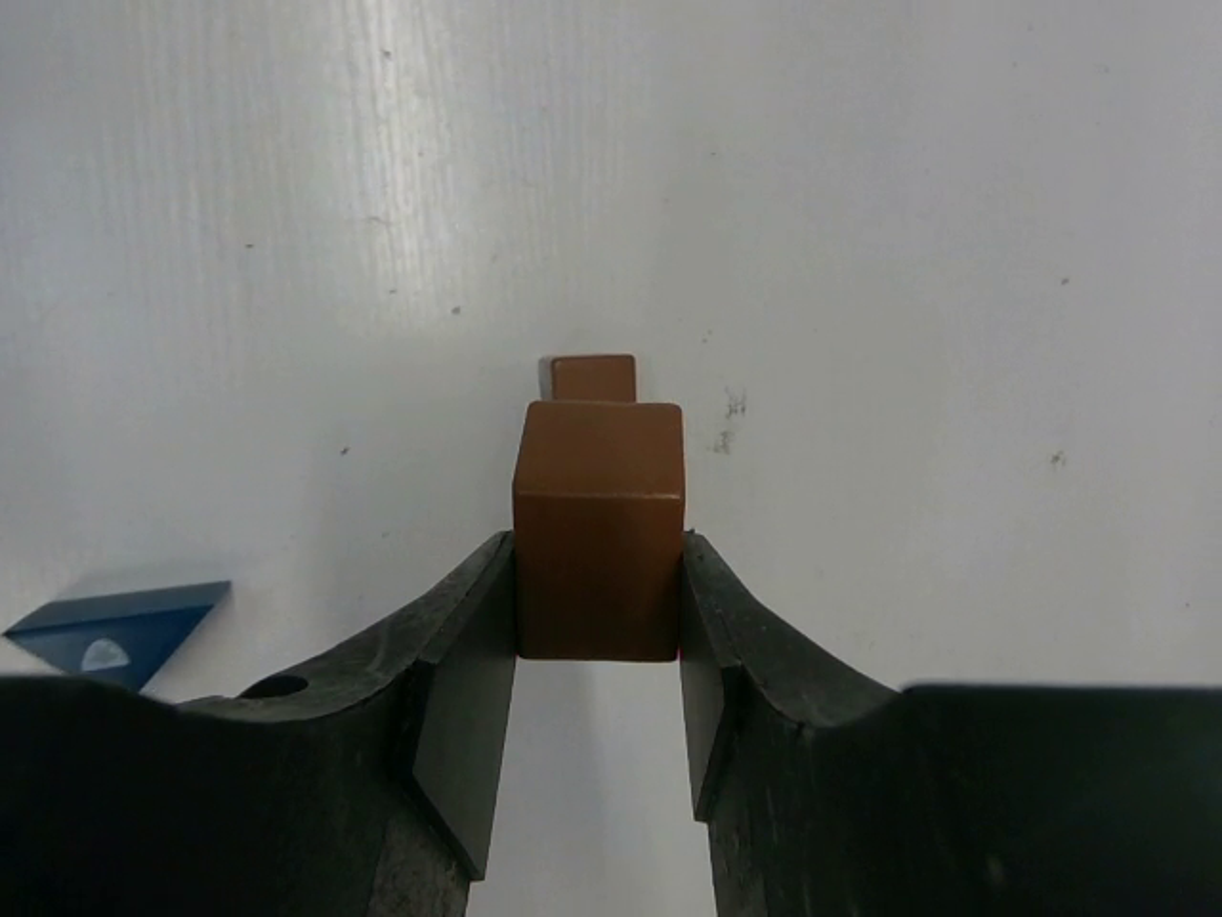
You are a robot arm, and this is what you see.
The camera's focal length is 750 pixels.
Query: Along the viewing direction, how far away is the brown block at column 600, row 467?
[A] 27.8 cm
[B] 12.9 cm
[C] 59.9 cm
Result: B
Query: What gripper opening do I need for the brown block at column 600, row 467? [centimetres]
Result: 2.8 cm.
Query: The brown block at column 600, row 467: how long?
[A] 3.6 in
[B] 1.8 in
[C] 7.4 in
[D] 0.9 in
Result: B
